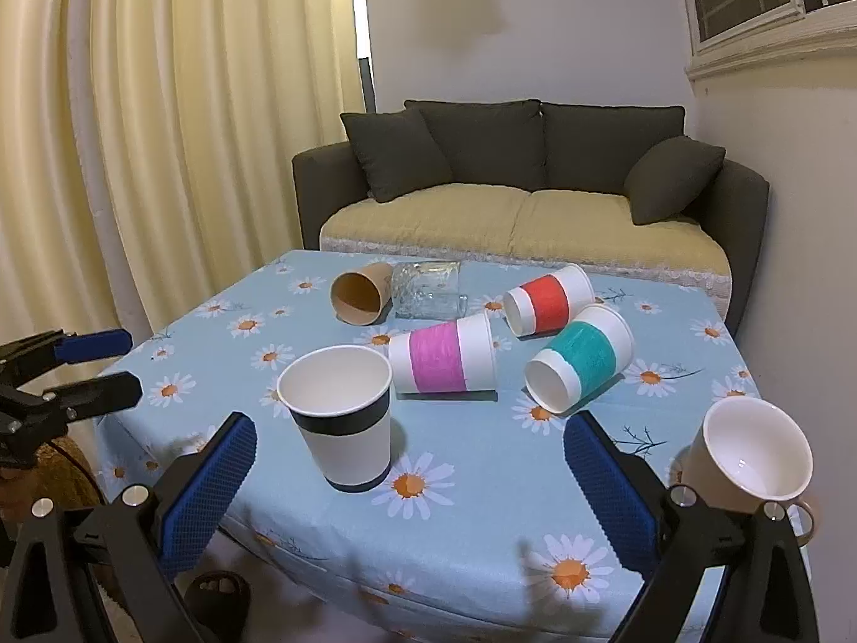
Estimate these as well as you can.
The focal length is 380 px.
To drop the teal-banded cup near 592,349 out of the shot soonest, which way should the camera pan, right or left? left
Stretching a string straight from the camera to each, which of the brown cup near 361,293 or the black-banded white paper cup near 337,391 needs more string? the brown cup
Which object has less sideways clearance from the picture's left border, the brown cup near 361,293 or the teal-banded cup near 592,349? the brown cup
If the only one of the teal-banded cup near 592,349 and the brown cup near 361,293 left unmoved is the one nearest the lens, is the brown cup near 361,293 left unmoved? no
